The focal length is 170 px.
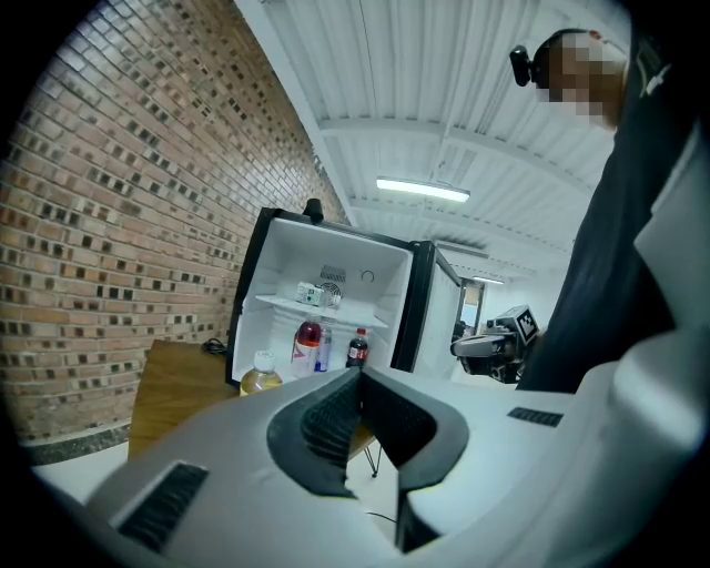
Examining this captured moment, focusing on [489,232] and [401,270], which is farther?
[489,232]

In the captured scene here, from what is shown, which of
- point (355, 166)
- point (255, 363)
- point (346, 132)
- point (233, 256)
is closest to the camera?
point (255, 363)

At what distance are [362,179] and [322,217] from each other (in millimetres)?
2787

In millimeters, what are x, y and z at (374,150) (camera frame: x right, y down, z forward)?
(222, -1812, 1943)

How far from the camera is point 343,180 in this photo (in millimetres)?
2786

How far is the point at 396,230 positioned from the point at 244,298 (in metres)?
3.98

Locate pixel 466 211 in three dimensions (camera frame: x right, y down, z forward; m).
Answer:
(2.002, -1.314, 2.649)

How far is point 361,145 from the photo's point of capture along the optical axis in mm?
1914

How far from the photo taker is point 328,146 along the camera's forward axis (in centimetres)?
195.3

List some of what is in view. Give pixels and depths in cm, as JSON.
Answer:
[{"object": "red bottle", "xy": [308, 342], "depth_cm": 43.9}, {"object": "dark cola bottle", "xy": [356, 346], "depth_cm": 53.5}]

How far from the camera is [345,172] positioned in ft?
8.37

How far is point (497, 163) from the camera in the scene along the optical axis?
145.0cm

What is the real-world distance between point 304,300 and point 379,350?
0.27 metres

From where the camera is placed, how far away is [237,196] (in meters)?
0.91

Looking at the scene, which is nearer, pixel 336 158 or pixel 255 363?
pixel 255 363

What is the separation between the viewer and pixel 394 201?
3.08 m

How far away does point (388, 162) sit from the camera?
2120 mm

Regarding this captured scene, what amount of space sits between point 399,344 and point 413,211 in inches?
128.24
